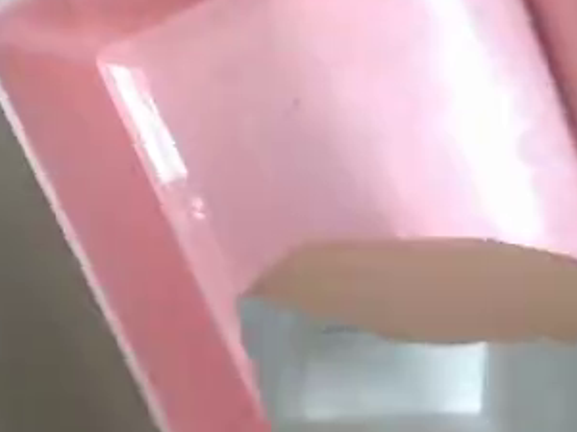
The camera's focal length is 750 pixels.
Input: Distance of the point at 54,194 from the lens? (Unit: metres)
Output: Somewhere near 0.312 metres.
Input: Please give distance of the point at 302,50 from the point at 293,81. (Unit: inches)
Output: It's about 0.6 inches.
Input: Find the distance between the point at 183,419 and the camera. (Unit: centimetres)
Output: Roughly 33.3 centimetres.
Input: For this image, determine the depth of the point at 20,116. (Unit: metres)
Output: That's 0.312 metres.
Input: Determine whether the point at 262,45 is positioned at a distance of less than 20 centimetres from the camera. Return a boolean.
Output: false
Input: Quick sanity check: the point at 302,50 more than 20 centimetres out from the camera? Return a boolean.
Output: true
